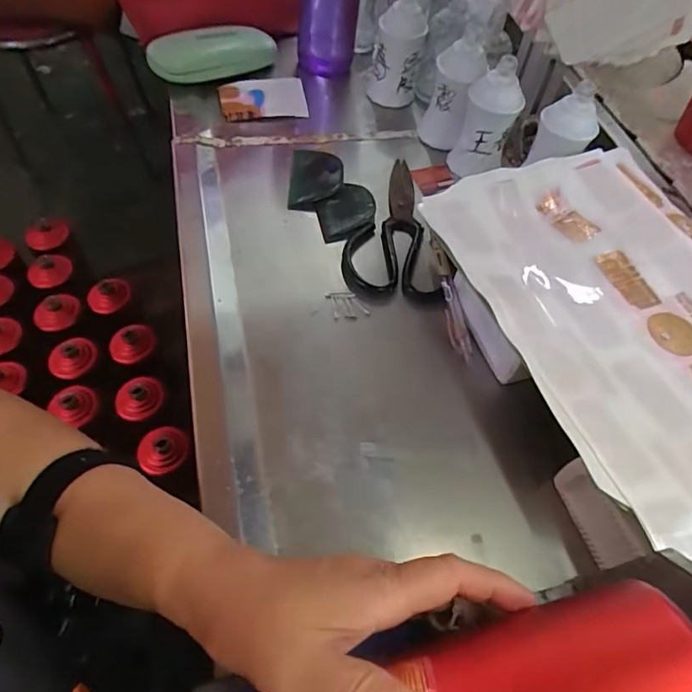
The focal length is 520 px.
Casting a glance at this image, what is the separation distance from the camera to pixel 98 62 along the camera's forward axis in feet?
3.910

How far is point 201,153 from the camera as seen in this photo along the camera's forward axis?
53.4 cm

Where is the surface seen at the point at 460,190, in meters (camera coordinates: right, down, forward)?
(0.100, -0.135, 0.449)

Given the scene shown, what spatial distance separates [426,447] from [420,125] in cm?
38.6

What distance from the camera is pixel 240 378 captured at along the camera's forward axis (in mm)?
406

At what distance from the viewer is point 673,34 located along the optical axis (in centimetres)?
45.0

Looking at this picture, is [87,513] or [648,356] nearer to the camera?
[87,513]

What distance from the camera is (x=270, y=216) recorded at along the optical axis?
50.2cm

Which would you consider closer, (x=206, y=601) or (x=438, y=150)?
(x=206, y=601)

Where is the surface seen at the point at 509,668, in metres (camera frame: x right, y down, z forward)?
(0.067, 0.132, 0.210)

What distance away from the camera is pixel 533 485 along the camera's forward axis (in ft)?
1.300

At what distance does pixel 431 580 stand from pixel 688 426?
0.741 feet

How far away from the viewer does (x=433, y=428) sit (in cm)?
39.4

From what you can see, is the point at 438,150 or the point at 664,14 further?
the point at 438,150

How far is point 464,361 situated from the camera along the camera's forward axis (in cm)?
43.4

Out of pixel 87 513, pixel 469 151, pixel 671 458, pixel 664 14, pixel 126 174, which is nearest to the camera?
pixel 87 513

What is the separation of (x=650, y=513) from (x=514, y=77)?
394 mm

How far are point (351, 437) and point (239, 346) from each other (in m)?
0.118

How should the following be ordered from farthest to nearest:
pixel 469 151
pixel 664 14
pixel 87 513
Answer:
1. pixel 469 151
2. pixel 664 14
3. pixel 87 513

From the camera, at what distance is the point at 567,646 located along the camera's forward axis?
212 mm

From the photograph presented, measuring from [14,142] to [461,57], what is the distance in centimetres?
130.6

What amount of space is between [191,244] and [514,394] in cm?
30.1

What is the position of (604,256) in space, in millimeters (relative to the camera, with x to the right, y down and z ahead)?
(223, -77, 443)
